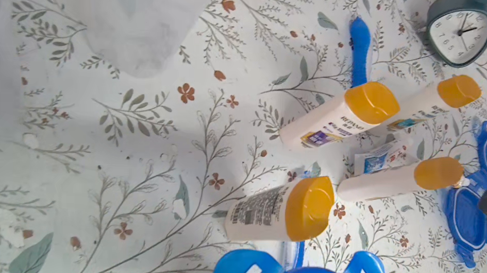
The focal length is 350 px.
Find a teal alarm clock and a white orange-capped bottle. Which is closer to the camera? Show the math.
Teal alarm clock: pixel (463, 21), depth ≈ 47.4 cm
White orange-capped bottle: pixel (288, 214), depth ≈ 22.6 cm
Comparison: 22.6 < 47.4
Closer: white orange-capped bottle
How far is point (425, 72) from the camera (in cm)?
49.3
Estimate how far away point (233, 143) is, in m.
0.32
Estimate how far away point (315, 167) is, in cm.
36.6
